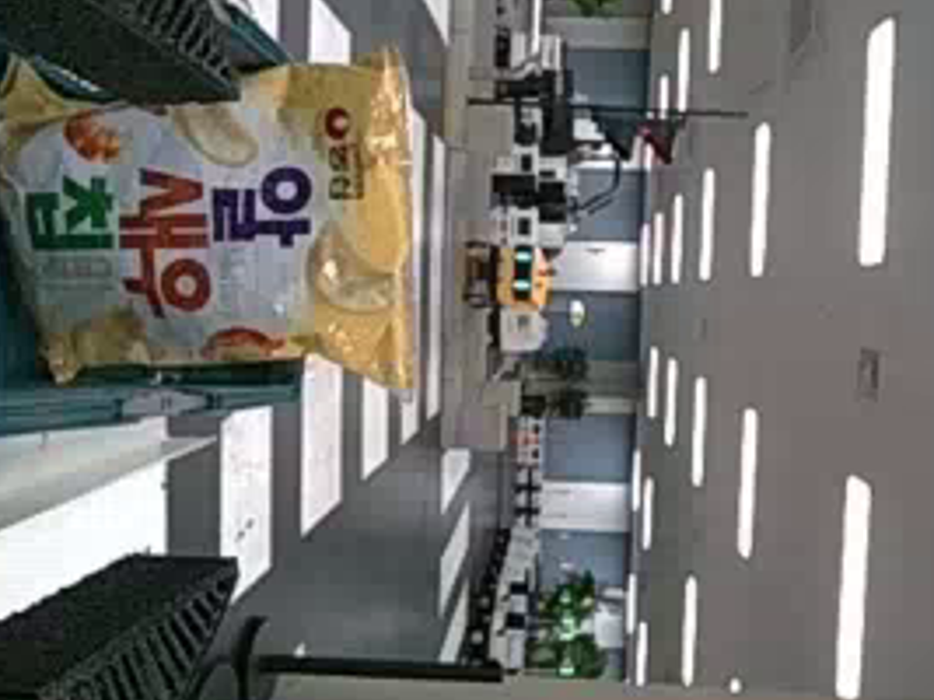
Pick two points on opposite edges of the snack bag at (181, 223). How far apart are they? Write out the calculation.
True size: about 21.3 cm
Opposite edges: (10, 227), (408, 220)
Size in the image = sqrt((408 - 10)^2 + (227 - 220)^2) = 398 px
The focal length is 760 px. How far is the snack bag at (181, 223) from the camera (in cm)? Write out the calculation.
Distance from the camera = focal length * true size / size in the image = 760 * 21.3 / 398 = 40.7 cm
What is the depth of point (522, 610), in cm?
965.3
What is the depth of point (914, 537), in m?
3.427
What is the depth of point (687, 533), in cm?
896.5
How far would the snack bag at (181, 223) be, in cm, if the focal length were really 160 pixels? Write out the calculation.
Distance from the camera = focal length * true size / size in the image = 160 * 21.3 / 398 = 8.6 cm
